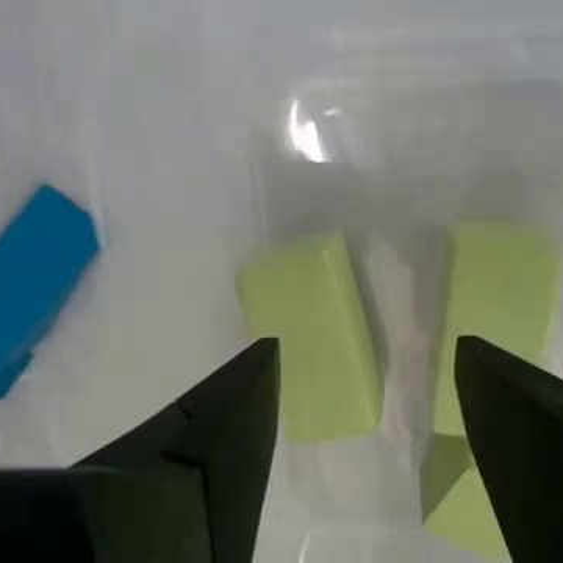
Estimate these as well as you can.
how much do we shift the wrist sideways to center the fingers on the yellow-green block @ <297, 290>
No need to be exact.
2 cm to the left

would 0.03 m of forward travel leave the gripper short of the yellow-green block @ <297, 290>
Yes

